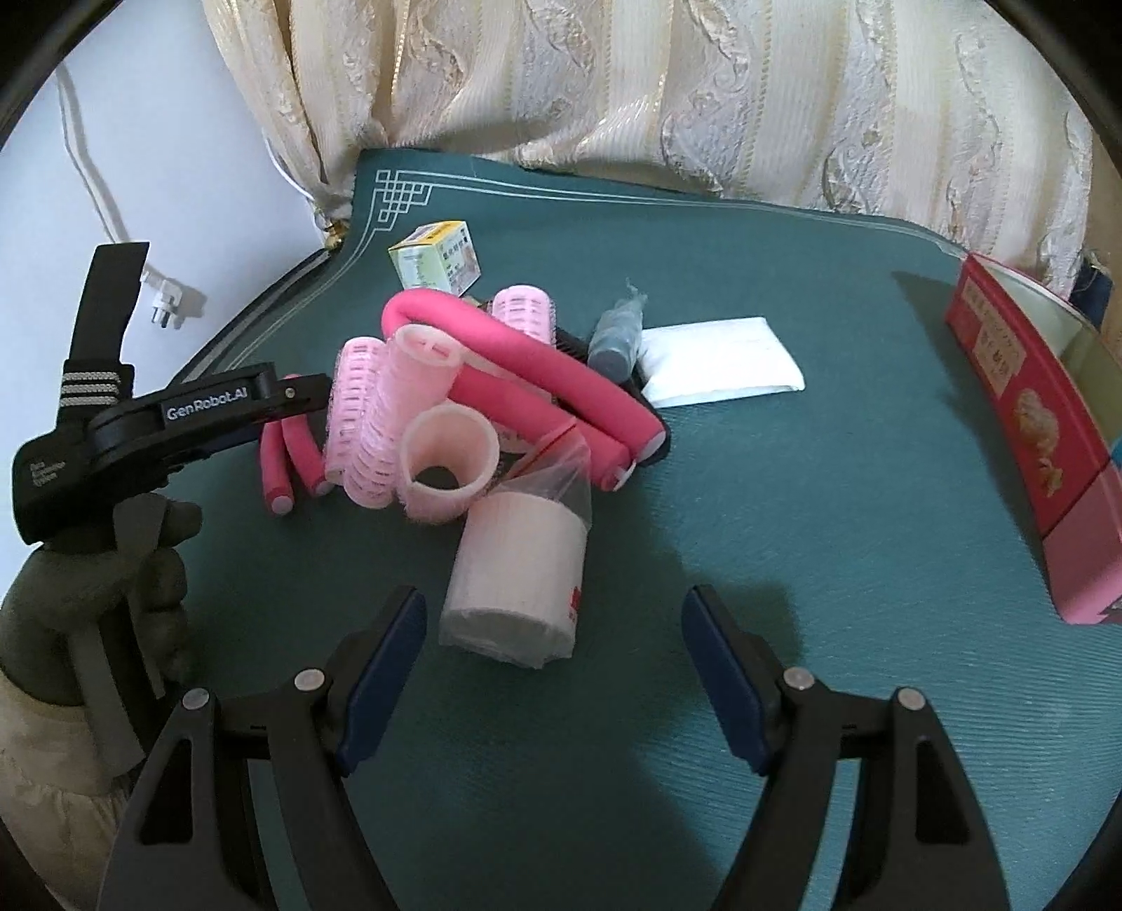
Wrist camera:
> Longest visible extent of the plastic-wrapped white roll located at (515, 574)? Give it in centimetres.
6.1
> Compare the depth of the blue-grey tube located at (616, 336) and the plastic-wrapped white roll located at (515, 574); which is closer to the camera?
plastic-wrapped white roll
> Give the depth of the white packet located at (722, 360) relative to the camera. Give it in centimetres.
17.2
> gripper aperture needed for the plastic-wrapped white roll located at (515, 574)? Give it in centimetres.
3.5
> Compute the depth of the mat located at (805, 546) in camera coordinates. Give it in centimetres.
13.1
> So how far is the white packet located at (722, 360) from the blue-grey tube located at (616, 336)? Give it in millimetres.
50
